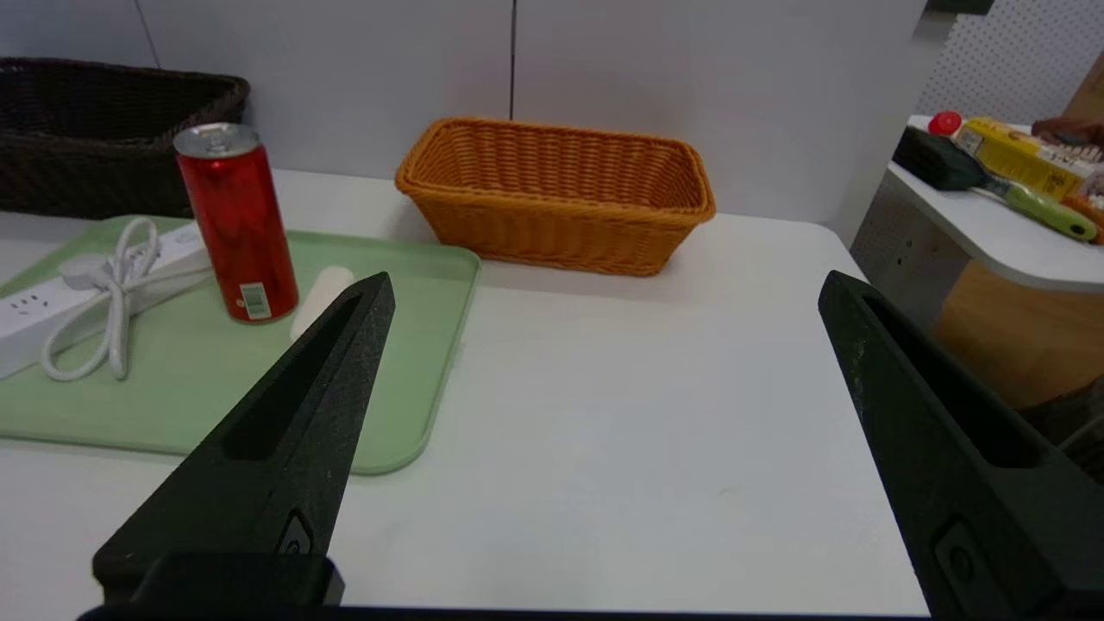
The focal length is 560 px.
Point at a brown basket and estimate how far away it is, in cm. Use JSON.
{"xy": [511, 178], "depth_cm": 65.5}
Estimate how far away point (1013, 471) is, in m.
0.07
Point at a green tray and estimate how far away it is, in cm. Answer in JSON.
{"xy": [201, 356], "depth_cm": 42.5}
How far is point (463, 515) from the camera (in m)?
0.34
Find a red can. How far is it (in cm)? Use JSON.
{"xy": [220, 149], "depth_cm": 37.1}
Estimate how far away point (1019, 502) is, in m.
0.07
